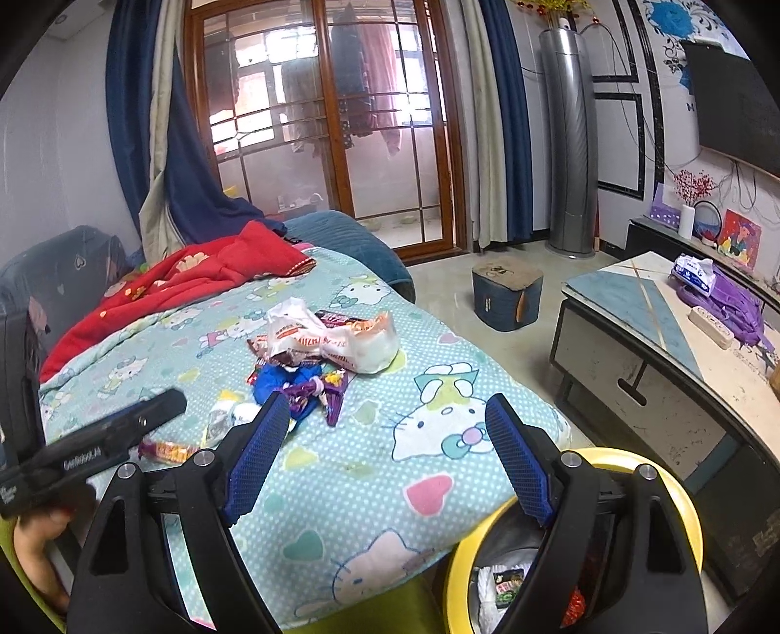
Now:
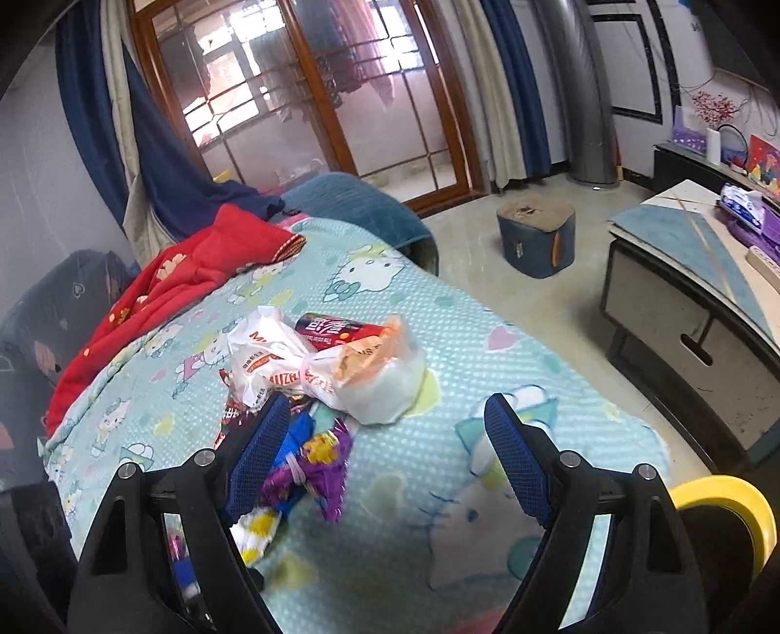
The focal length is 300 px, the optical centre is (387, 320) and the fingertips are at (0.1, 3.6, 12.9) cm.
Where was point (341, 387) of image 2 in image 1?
[351, 341]
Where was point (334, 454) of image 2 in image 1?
[340, 383]
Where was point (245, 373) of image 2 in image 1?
[275, 339]
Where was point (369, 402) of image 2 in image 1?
[366, 352]
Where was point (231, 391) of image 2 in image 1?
[258, 353]
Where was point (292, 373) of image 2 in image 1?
[314, 338]
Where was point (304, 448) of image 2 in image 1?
[322, 376]
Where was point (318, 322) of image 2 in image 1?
[330, 315]
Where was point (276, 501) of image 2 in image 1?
[296, 408]
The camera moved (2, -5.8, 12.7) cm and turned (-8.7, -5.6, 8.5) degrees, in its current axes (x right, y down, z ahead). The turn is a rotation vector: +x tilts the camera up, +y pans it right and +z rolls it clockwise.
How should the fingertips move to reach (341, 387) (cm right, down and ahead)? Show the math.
Match in image 1: (351, 341)
Lens distortion: small
Without the rotation = (351, 341) rotated by (8.7, 5.6, -8.5) degrees = (381, 298)
Parallax in y = 298 - 387 = -89 px
Pixels from centre = 298 - 320 = -22 px
Depth = (focal length * move down - pixels from centre * move ahead) / parallax = (300 * (-5.8) - (-22) * 12.7) / (-89) = (-1740 - (-279.4)) / (-89) = -1460.6 / (-89) = 16.4 cm
Right of the camera ~ -2.6 cm
Down from the camera ~ 3.8 cm
Offset = (right, down, depth) - fingertips = (-2.6, 3.8, 16.4) - (0.1, 3.6, 12.9) = (-2.7, 0.2, 3.5) cm
Would the fingertips close on that exact spot? no
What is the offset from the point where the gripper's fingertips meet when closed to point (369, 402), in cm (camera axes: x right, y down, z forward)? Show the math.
Match in image 1: (366, 352)
Lens distortion: small
Without the rotation = (366, 352) rotated by (8.7, 5.6, -8.5) degrees = (397, 307)
Parallax in y = 307 - 402 = -95 px
Pixels from centre = 307 - 320 = -13 px
Depth = (focal length * move down - pixels from centre * move ahead) / parallax = (300 * (-5.8) - (-13) * 12.7) / (-95) = (-1740 - (-165.1)) / (-95) = -1574.9 / (-95) = 16.6 cm
Right of the camera = (x - centre x) * depth / focal length = (369 - 387) * 16.6 / 300 = -1.0 cm
Down from the camera = (y - centre y) * depth / focal length = (402 - 320) * 16.6 / 300 = 4.5 cm
Offset = (right, down, depth) - fingertips = (-1.0, 4.5, 16.6) - (0.1, 3.6, 12.9) = (-1.1, 0.9, 3.7) cm
Would the fingertips close on that exact spot? no
